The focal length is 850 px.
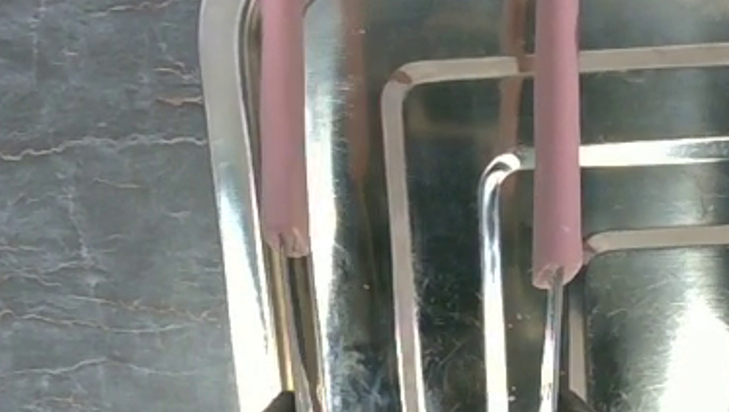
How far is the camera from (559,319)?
0.213 metres

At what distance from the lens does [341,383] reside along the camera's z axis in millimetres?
222

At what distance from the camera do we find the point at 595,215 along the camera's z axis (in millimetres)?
210

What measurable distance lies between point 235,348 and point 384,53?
0.274 ft

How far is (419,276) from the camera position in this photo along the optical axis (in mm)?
216

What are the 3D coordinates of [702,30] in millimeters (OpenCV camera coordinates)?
(81, -42, 201)

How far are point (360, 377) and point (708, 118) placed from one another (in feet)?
0.360

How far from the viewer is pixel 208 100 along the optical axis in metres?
0.208

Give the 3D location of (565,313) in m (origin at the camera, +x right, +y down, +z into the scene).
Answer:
(0.052, 0.028, 0.214)

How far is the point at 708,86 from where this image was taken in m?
0.203

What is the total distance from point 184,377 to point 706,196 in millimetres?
143

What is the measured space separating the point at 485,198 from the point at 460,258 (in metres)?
0.017

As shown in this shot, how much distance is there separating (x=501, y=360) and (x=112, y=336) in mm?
103

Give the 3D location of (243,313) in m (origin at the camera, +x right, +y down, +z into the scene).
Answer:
(-0.031, 0.028, 0.218)

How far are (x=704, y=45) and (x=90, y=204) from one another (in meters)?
0.157

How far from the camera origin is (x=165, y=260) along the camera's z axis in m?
0.222

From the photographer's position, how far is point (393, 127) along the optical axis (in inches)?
8.33

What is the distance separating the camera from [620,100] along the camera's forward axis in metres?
0.205
